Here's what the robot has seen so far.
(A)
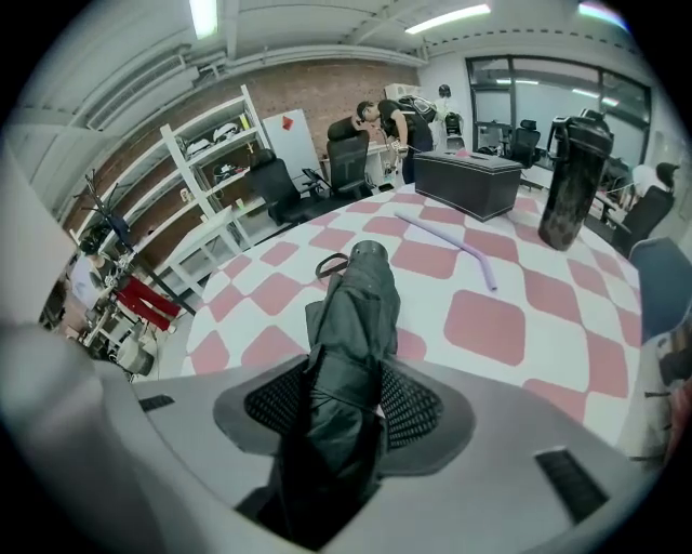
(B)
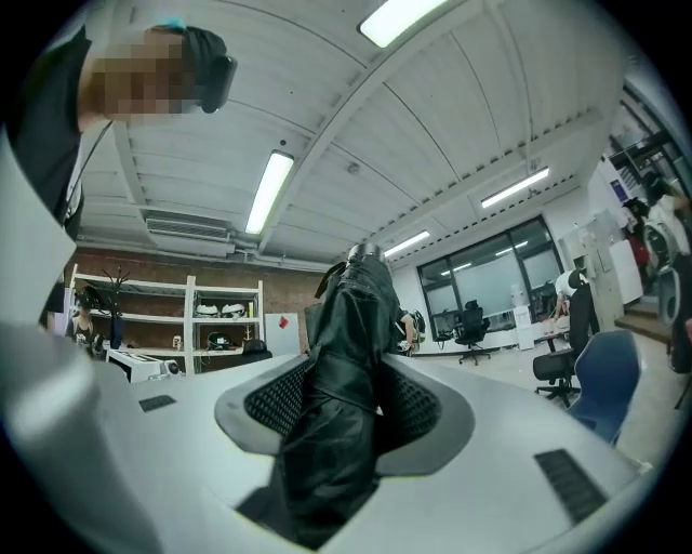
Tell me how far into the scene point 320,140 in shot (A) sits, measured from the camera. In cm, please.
approximately 235 cm
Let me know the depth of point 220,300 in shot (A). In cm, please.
approximately 26 cm
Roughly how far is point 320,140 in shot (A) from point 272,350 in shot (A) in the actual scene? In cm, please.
approximately 330 cm
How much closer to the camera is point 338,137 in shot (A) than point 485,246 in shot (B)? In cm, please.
205 cm
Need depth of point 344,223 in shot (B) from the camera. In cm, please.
approximately 282 cm
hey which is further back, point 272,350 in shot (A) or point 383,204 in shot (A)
point 383,204 in shot (A)
